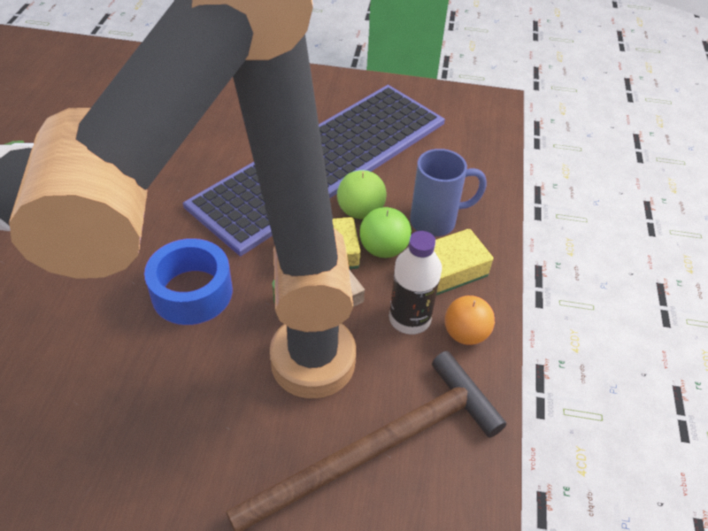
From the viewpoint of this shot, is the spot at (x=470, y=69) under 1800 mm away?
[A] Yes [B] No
[B] No
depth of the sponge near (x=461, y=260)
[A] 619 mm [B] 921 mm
[B] 921 mm
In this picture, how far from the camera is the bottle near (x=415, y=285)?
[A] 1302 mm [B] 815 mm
[B] 815 mm
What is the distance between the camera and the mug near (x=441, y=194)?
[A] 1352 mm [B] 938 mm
[B] 938 mm
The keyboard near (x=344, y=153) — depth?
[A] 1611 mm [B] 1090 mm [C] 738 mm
[B] 1090 mm
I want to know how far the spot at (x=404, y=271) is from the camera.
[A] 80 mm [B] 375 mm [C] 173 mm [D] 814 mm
[D] 814 mm
